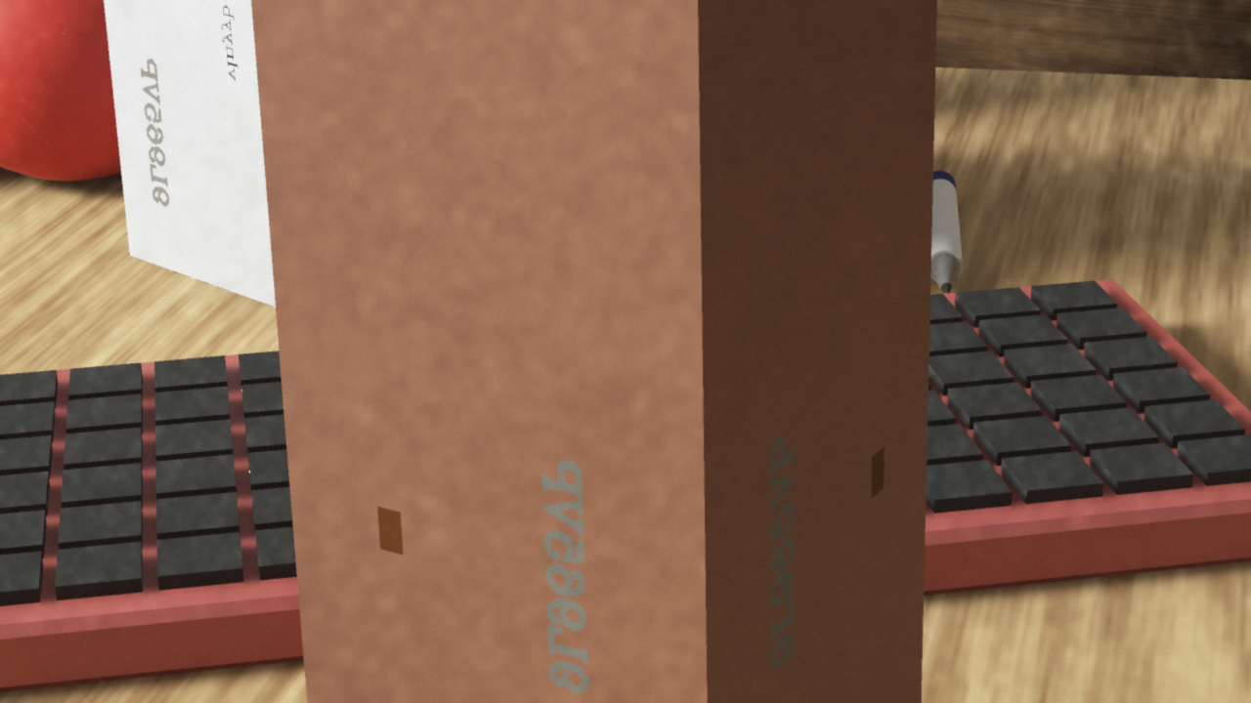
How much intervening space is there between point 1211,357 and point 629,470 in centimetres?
31.7

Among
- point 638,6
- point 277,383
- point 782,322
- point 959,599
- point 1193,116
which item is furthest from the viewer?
point 1193,116

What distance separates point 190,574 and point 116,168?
294 millimetres

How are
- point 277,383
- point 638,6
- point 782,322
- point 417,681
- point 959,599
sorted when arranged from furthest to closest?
point 277,383, point 959,599, point 417,681, point 782,322, point 638,6

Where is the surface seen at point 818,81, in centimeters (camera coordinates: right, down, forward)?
(2.5, -3.5, 33.1)

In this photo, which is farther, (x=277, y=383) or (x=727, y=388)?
(x=277, y=383)

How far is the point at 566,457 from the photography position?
33.5 centimetres

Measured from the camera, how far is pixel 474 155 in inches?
12.83

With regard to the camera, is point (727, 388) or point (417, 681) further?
point (417, 681)

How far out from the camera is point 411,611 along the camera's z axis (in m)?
0.359

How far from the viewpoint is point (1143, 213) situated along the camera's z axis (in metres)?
0.714

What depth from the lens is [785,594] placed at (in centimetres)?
35.0

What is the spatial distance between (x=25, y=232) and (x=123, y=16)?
3.35 inches

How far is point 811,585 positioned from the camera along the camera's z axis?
35.7 centimetres

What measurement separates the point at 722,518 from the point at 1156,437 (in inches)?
8.74

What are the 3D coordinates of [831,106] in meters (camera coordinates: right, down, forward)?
(0.027, -0.032, 0.336)

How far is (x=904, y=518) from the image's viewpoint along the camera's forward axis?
38.2 centimetres

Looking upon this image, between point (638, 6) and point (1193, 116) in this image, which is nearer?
point (638, 6)

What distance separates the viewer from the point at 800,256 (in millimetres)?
336

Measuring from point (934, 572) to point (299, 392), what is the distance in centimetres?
18.2

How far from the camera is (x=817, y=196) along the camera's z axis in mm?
337

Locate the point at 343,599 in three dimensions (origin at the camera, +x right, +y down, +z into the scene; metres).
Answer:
(-0.041, 0.036, 0.366)

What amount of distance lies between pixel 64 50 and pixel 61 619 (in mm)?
288
